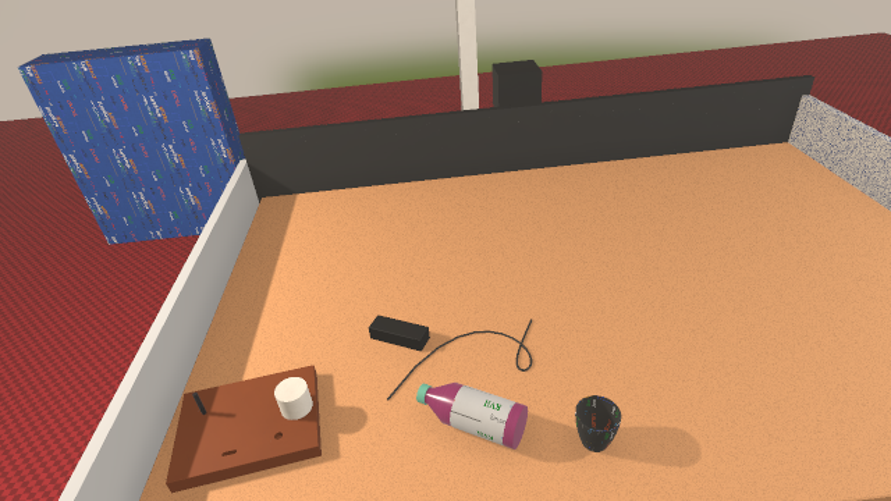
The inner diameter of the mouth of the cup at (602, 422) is 2.4 in.
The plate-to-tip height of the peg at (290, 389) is 1.7 in.
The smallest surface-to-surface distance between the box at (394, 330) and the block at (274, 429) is 4.6 in.
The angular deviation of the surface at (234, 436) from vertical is 90°.
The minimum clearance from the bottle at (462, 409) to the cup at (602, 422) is 2.7 in.
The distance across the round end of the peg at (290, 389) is 1.9 in.
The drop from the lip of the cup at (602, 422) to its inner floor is 2.3 in.
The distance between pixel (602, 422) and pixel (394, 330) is 15.1 in.
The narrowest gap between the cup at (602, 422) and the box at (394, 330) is 11.8 in.
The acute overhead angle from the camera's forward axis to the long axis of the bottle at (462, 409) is 60°.
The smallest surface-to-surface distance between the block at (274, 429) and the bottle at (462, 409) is 6.1 in.
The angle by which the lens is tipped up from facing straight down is 55°.
